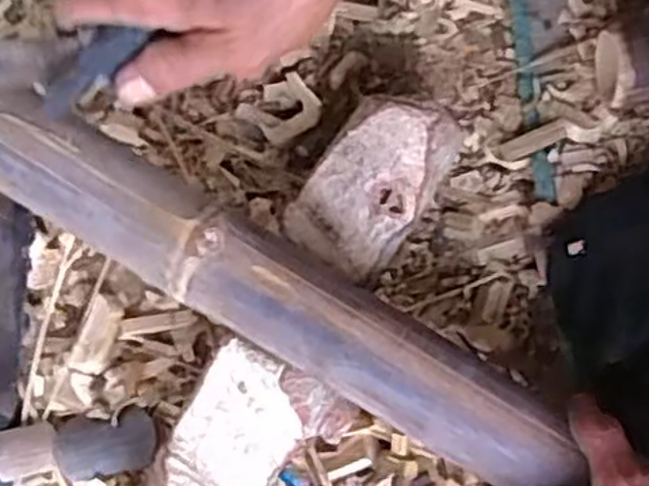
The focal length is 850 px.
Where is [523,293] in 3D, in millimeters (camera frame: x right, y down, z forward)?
(135, 34, 563)

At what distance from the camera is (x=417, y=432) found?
0.478 meters

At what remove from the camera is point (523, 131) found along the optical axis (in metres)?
0.588

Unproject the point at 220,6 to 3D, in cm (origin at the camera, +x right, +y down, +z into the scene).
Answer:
(-4.6, -10.6, 39.8)

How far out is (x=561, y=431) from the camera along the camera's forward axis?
1.506ft

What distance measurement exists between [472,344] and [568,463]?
12.2 cm

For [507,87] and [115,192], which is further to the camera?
[507,87]

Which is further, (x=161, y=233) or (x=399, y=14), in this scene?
(x=399, y=14)

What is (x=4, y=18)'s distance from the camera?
0.651m

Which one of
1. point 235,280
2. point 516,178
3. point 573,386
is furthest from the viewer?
point 516,178

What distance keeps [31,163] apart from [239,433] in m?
0.194

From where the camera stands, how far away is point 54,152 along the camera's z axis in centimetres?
48.7

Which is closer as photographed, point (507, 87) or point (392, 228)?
point (392, 228)

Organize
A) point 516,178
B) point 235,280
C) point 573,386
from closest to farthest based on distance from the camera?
point 235,280 → point 573,386 → point 516,178

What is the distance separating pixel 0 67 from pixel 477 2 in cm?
34.4

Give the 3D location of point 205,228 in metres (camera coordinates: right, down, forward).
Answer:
(-0.065, -0.008, 0.485)

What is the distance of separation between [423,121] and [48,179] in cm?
22.5

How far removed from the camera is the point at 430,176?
543 mm

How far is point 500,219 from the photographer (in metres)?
0.576

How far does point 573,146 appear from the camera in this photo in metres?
0.580

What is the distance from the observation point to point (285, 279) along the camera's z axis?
0.481 m

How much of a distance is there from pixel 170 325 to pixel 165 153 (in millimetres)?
123

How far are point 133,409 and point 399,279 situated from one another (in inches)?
7.80
